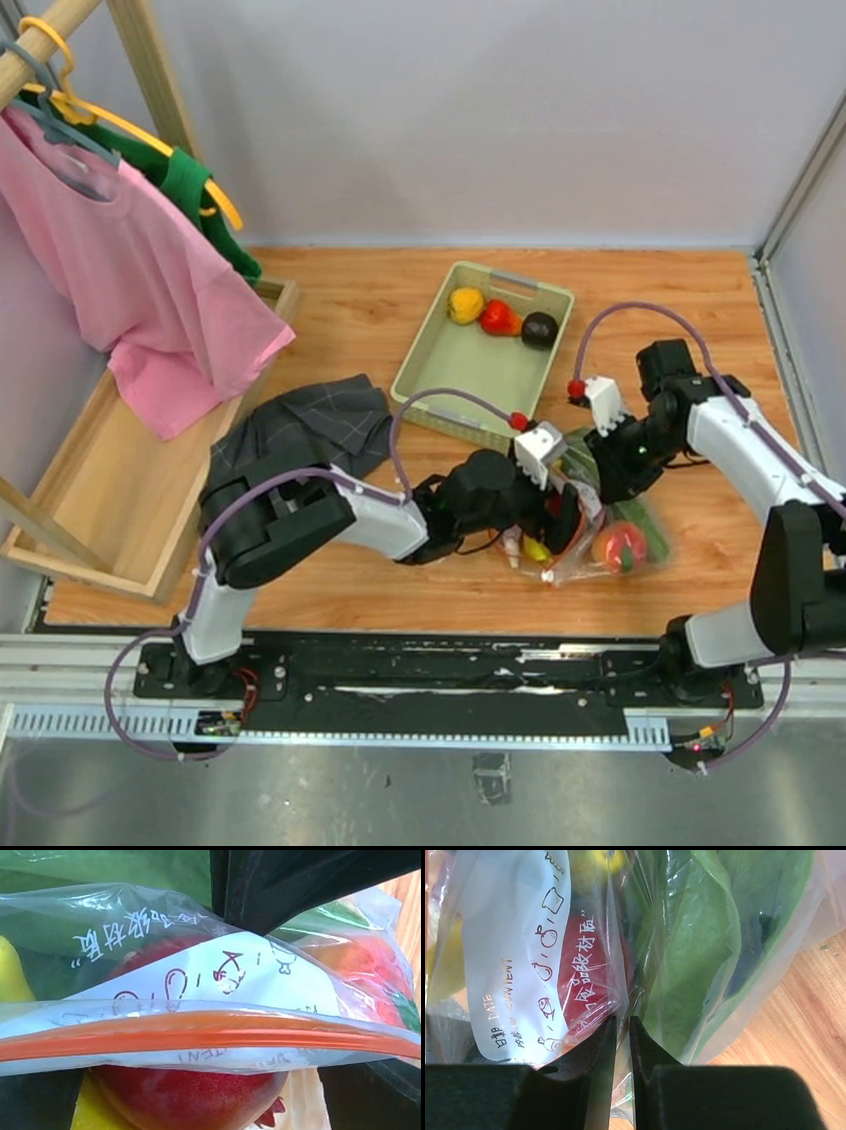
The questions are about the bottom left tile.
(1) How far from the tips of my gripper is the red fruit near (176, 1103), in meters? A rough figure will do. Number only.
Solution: 0.04
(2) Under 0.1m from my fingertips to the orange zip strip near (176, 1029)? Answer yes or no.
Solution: yes
